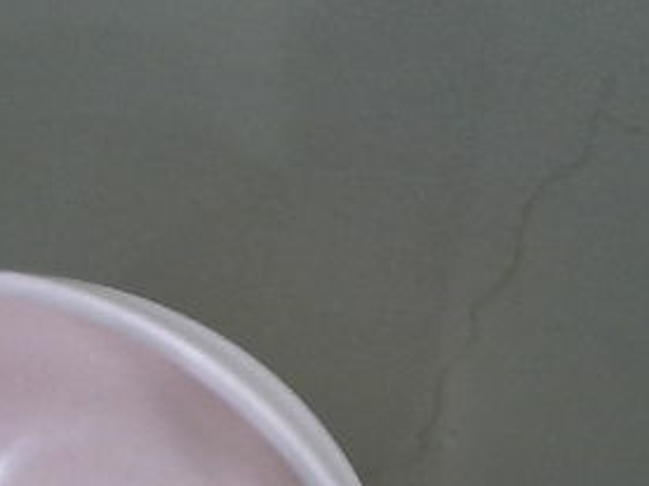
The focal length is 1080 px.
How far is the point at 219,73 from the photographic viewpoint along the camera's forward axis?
0.195m

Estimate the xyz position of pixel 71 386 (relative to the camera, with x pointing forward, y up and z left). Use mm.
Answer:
(181, -23, 41)

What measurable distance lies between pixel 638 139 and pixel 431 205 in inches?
1.48

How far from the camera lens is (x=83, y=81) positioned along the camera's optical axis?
0.656 ft

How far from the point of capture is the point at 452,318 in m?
0.192

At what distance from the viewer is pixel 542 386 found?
0.190 meters

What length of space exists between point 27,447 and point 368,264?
0.066 metres

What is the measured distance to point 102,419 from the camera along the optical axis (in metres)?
0.185

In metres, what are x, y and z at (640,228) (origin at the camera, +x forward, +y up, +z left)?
(0.185, 0.002, -0.055)

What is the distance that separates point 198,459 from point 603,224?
0.080m

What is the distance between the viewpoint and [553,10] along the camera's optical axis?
184mm

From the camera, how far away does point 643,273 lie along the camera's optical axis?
0.185m

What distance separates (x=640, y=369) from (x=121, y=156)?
10.1cm

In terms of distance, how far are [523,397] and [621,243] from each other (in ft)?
0.106

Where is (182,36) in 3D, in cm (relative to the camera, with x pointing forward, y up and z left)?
(19.6, 3.7, 2.6)

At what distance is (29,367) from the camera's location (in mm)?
177

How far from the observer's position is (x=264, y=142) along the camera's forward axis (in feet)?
0.641

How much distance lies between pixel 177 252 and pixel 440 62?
0.059 metres
